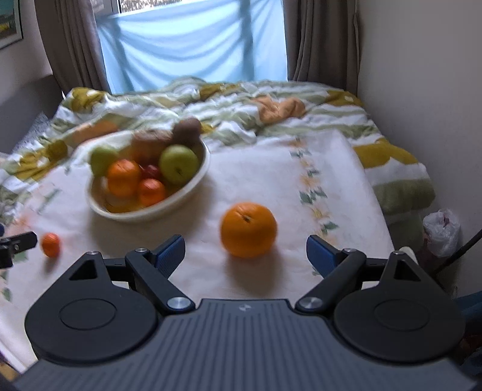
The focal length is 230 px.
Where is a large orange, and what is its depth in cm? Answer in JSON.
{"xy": [248, 229], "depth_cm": 19.8}
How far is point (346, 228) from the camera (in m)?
0.23
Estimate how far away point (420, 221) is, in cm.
46.7
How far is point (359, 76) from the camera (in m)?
1.06
